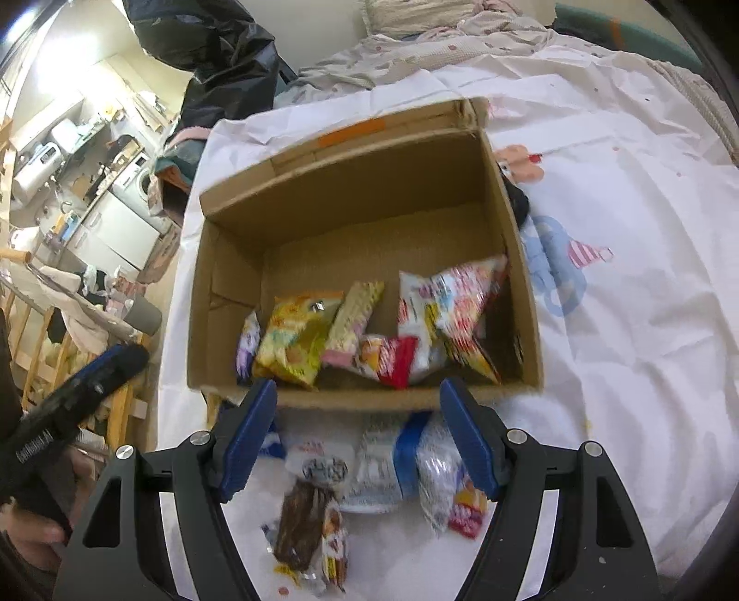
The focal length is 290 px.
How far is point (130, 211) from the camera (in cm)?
187.4
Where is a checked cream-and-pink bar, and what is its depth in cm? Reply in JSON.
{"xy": [353, 321], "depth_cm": 25.0}
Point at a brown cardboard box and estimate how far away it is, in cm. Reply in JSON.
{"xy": [522, 278], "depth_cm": 14.4}
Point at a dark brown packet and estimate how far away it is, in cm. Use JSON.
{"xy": [303, 527], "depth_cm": 18.7}
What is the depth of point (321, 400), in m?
0.18
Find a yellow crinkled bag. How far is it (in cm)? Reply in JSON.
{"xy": [295, 339], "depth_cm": 24.7}
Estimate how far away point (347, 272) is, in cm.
29.3
